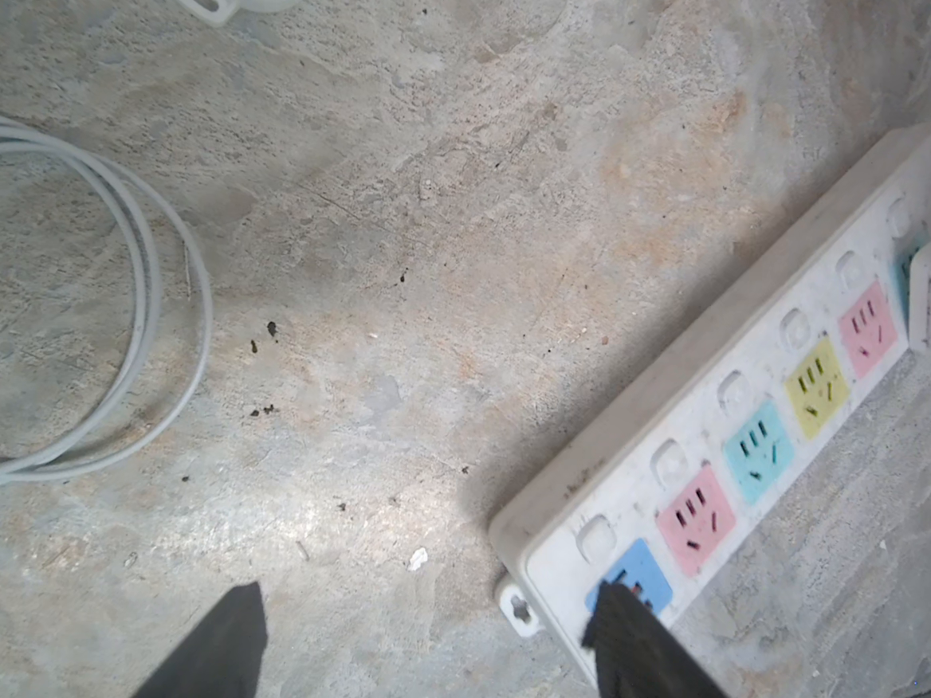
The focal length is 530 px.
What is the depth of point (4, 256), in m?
0.15
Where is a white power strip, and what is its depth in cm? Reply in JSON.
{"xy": [660, 488], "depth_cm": 21.7}
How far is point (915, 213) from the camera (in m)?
0.27
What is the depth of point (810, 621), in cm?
29.8
